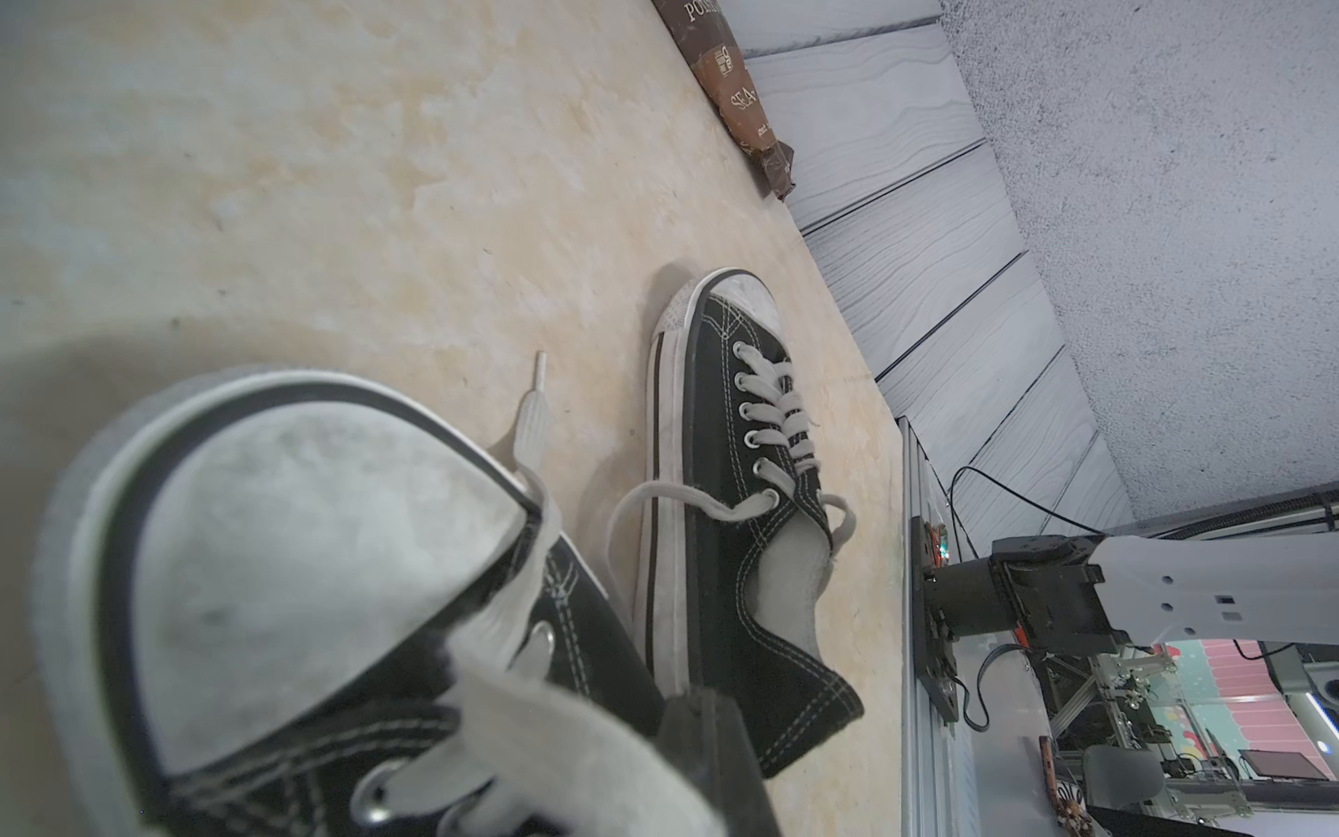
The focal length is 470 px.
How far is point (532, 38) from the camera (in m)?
0.248
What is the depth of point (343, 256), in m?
0.134
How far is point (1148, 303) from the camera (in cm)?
54.2
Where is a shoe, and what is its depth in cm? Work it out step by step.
Position in the image: (741, 545)
Edges: (717, 271), (761, 766)
Size in the image = sqrt((761 - 717)^2 + (766 - 271)^2) = 497 px
Physical size: about 21.2 cm
Distance from the camera = focal length * physical size / size in the image = 470 * 21.2 / 497 = 20.0 cm
